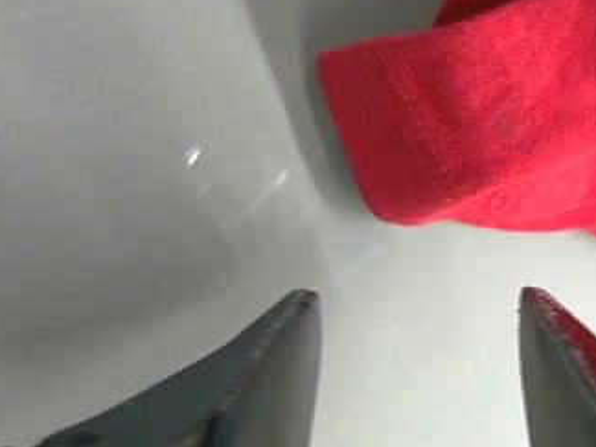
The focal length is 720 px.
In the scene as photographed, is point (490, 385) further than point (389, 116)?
Yes

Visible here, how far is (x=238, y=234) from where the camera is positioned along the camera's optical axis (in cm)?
15.7

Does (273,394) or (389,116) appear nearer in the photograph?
(273,394)

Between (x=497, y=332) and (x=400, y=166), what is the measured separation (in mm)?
82

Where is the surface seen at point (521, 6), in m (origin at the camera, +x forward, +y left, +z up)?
(0.143, -0.046, 0.045)

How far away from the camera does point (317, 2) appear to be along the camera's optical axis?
0.158 meters

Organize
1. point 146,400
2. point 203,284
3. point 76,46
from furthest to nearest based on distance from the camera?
point 203,284
point 76,46
point 146,400

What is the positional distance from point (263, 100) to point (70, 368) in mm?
65

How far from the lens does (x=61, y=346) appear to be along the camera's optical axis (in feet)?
0.461

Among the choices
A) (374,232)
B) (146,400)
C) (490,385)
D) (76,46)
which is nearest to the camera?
(146,400)

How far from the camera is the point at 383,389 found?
18.8 cm

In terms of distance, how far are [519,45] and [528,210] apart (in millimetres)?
54

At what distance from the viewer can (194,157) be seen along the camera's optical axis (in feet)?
0.487

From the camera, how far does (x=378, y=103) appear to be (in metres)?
0.152

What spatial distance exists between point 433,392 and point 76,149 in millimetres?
117

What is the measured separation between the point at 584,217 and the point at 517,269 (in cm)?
2.6

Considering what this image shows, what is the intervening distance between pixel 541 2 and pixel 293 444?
0.099 meters

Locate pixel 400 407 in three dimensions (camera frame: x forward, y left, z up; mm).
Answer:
(193, -28, -50)

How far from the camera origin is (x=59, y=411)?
0.467 ft

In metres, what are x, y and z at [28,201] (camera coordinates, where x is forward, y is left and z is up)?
(0.133, 0.046, 0.004)

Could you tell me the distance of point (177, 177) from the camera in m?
0.148

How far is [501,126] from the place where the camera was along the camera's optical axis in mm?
146
